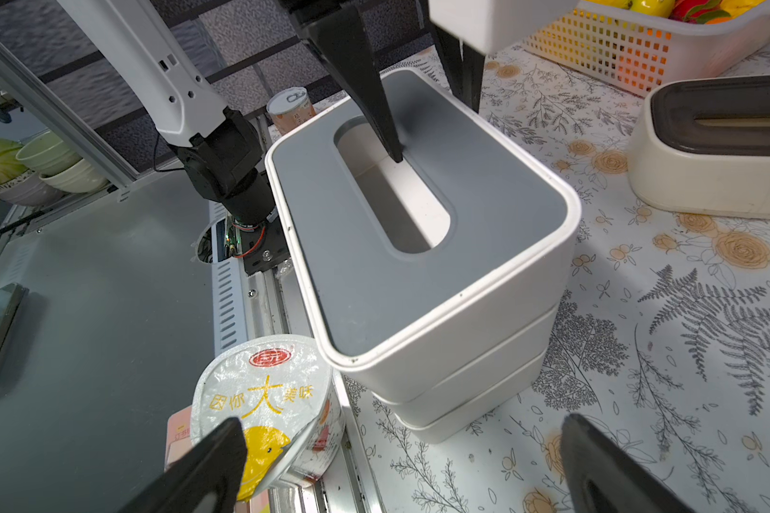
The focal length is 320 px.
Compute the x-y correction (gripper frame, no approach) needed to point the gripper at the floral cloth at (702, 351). right: 0.236 m, down: 0.090 m
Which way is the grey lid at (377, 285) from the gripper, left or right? left
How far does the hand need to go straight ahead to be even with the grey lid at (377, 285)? 0.053 m
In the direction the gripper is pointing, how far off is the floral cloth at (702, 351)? 0.132 m
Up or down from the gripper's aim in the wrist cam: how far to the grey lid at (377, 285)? up: 0.015 m
